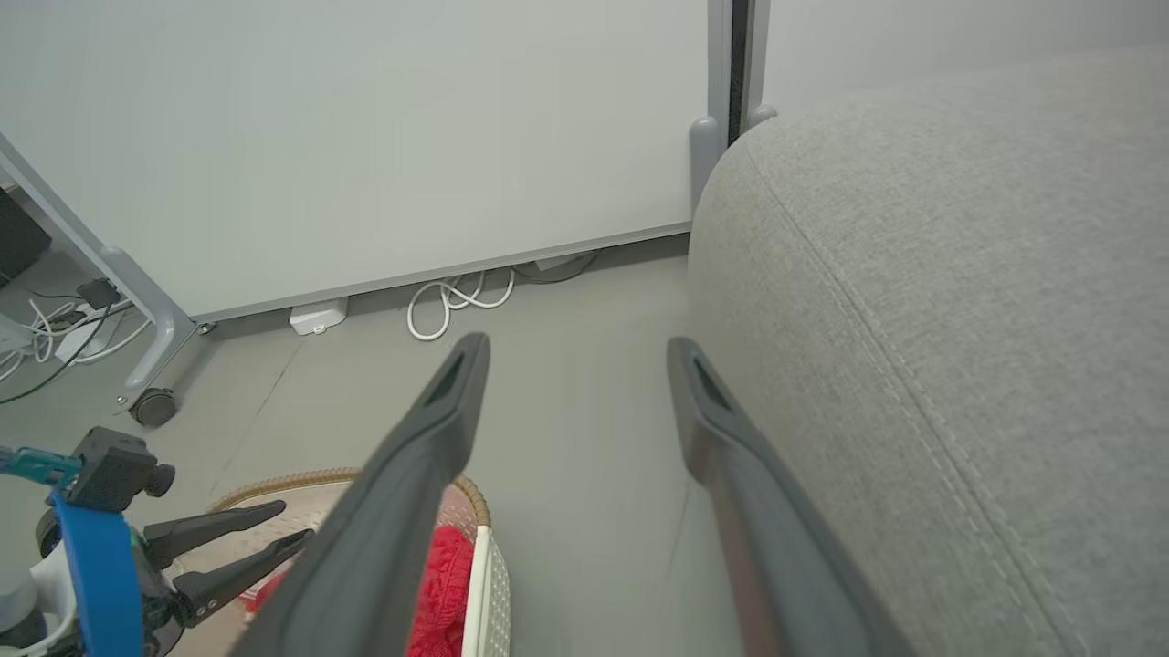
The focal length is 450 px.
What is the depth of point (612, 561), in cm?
45.0
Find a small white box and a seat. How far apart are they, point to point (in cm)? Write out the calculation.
Small white box: at (318, 318), depth ~ 81.0 cm
Seat: at (958, 275), depth ~ 17.3 cm
Gap in the image plane ~ 63.4 cm
Depth gap = 81.0 - 17.3 = 63.7 cm
Distance = sqrt(gap in the image plane**2 + depth gap**2) = sqrt(63.4**2 + 63.7**2) = 89.9 cm
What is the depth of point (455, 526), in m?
0.426
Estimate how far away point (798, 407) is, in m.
0.205
